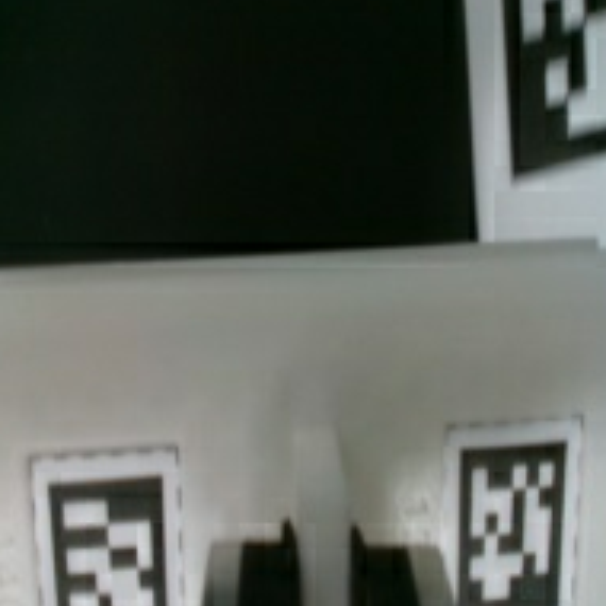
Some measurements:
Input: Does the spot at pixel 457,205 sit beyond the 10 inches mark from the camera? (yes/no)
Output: no
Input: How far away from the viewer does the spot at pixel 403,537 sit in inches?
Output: 3.5
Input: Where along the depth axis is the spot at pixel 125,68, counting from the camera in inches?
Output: 5.9
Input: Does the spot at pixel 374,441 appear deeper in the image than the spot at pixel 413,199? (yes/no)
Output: no
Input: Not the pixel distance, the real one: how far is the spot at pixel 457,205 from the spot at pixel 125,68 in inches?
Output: 4.1
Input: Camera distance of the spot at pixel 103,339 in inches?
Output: 3.2
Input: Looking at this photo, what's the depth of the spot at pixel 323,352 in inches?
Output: 3.3
